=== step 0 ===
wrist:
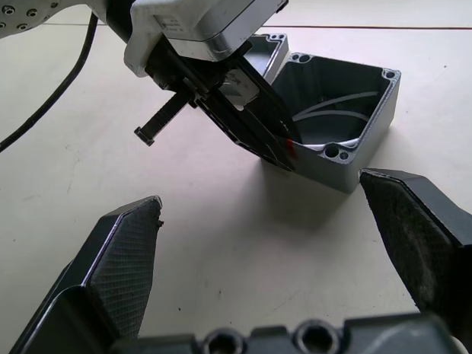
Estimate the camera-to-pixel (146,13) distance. It's 12.2cm away.
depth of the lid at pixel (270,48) It's roughly 23.1cm from the lens.
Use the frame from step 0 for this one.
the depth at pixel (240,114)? I'd say 17.3cm.
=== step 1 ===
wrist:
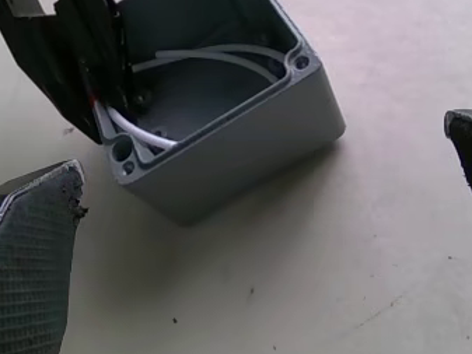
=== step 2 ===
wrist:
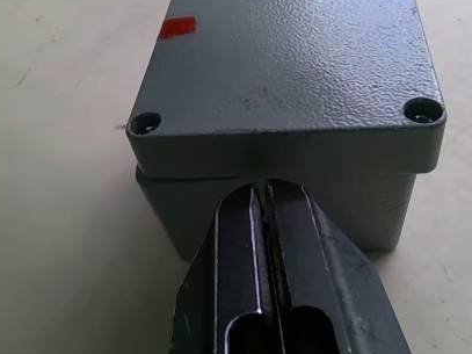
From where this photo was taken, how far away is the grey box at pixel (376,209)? I'd say 11.5cm.
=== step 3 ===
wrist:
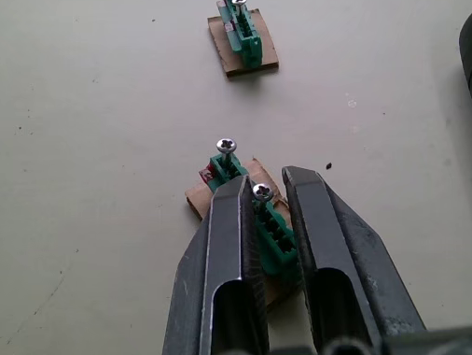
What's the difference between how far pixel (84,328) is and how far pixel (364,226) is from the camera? Pixel (84,328) is 3.9cm farther back.
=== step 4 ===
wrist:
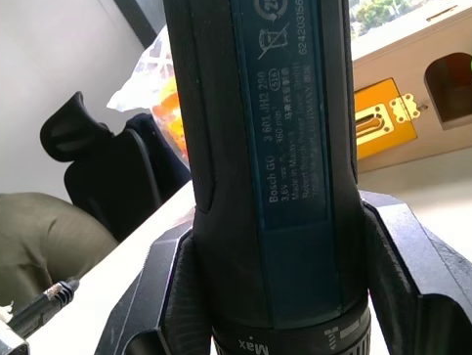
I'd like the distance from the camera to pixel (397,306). It's roughly 6.2cm from the lens.
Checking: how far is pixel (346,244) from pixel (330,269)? Roughly 0.6cm in a straight line.
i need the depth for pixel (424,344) Maybe 5.8cm.
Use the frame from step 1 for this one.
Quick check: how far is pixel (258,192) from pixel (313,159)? Roughly 2.3cm in a straight line.
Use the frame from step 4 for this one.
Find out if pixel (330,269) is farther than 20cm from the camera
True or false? False.
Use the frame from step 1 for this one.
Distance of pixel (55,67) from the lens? It's roughly 18.7cm from the lens.
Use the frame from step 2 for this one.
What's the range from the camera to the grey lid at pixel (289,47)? Looks like 11.3cm.
